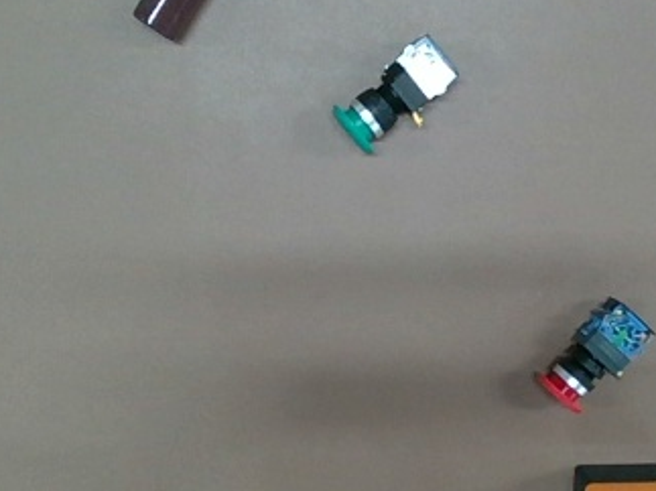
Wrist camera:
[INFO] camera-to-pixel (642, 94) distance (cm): 51.0
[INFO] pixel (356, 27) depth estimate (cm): 51.5
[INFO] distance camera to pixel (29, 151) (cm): 54.1
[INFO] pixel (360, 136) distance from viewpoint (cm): 49.8
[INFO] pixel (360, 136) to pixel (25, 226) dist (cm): 23.6
